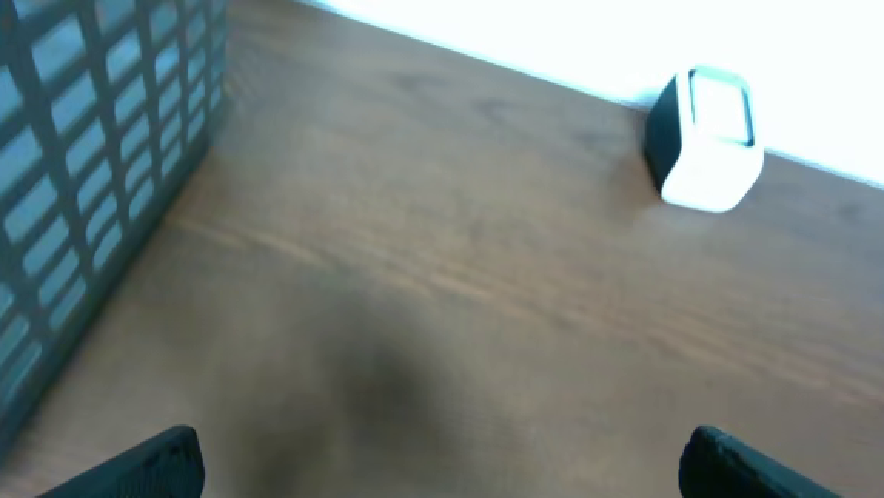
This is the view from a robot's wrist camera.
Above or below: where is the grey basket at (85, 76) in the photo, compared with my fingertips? above
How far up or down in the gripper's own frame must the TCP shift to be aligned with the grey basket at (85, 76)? 5.8 cm up
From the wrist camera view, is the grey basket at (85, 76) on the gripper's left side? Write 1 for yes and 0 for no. 1
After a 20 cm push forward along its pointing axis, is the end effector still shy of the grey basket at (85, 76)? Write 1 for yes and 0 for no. 0
